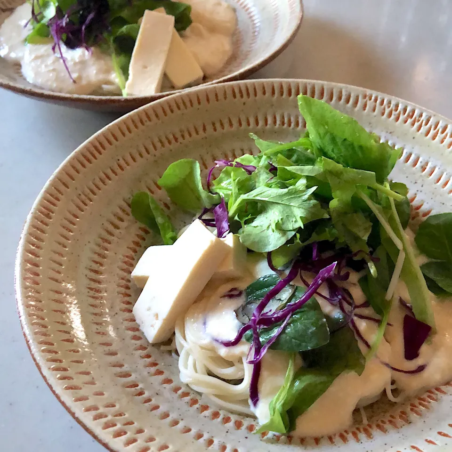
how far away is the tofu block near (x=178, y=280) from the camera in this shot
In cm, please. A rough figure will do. About 27 centimetres.
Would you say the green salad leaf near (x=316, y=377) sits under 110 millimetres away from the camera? No.
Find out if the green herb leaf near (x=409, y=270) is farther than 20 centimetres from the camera Yes.
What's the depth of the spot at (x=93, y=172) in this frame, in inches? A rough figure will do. About 12 inches.
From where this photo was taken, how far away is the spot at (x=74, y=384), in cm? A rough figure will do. About 24 centimetres.
